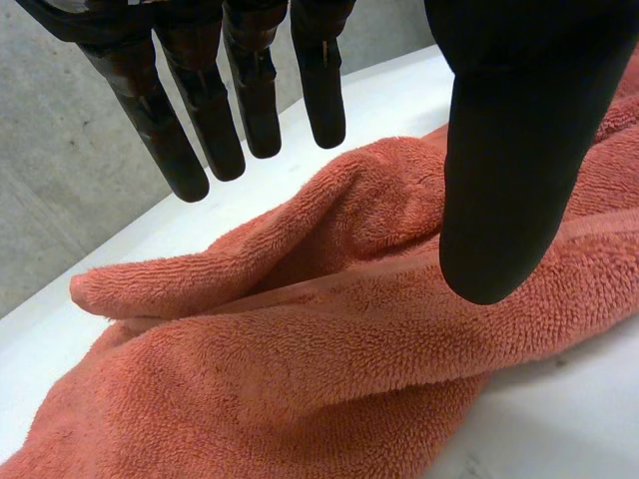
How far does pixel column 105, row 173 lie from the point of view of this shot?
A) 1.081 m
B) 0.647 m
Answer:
B
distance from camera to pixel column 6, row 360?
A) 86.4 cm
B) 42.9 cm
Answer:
B
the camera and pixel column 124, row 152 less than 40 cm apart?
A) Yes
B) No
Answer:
B
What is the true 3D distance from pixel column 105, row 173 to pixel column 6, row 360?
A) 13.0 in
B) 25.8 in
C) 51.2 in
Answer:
A
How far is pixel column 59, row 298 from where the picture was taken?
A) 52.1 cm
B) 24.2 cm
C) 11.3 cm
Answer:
A
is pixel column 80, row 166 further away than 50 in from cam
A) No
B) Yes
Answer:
A
